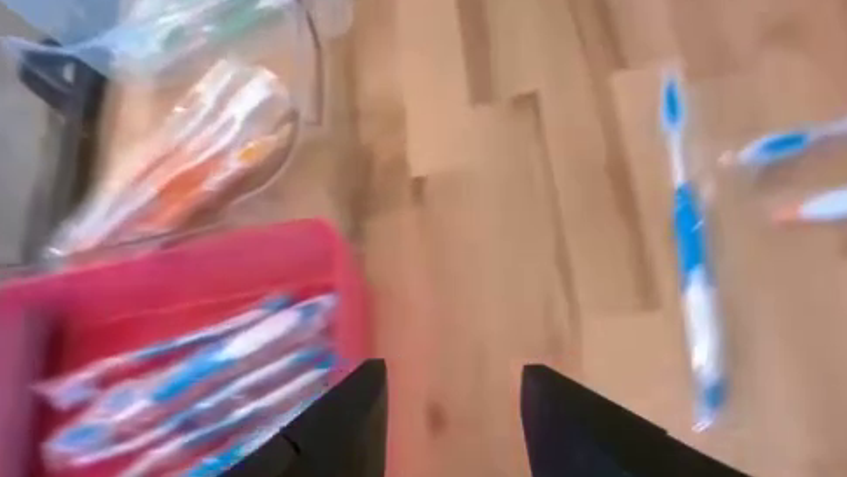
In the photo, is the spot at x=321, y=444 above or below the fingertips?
The spot at x=321, y=444 appears below the fingertips in the photo.
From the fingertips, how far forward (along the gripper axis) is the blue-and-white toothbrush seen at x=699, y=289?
It's 174 millimeters.
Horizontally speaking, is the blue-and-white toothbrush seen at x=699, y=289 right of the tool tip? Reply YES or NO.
YES
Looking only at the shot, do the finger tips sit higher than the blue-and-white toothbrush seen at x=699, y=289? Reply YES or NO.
NO.
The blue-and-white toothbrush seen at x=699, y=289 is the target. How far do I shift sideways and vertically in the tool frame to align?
It's 141 millimeters right and 44 millimeters down in the gripper's frame.
